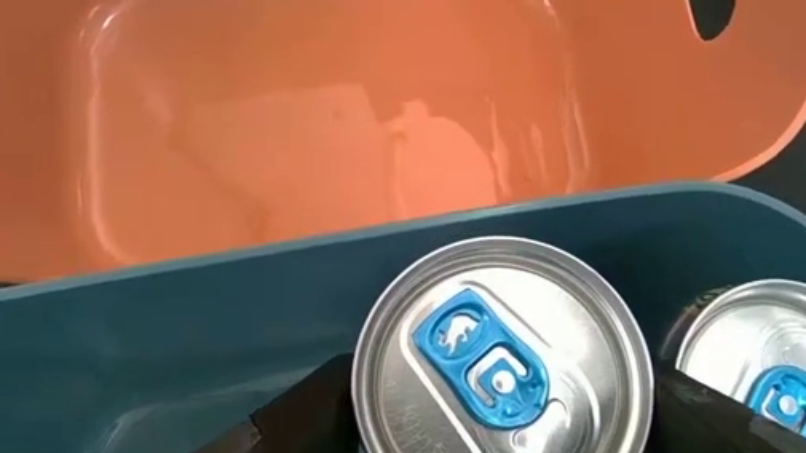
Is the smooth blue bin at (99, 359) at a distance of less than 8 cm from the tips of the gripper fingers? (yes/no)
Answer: No.
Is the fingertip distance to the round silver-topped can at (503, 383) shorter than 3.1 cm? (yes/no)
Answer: Yes.
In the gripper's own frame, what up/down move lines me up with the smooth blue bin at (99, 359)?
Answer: 2.3 cm down.
